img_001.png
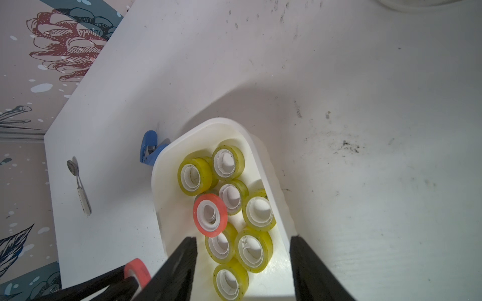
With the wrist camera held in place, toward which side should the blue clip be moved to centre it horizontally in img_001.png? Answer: Right
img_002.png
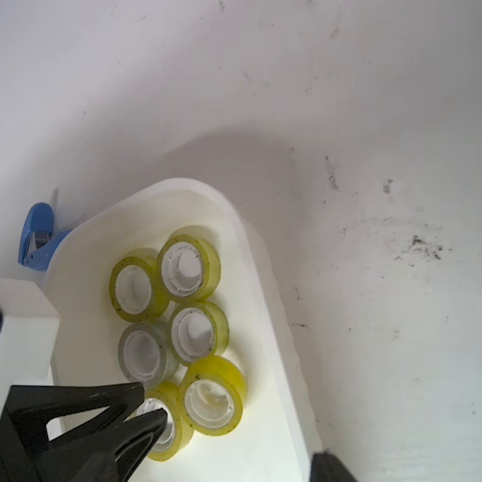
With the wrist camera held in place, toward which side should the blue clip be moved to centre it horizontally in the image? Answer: Right
